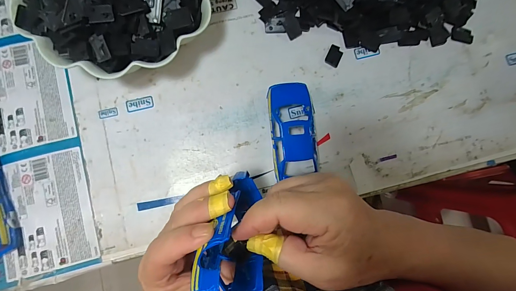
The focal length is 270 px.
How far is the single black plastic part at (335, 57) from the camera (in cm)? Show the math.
Edges: (338, 46), (329, 65)
Actual span ≈ 2.7 cm
Span in the image = √((338 - 329)² + (65 - 46)²) = 21 px
Depth = focal length · actual span / span in the image = 270 · 2.7 / 21 = 34.7 cm
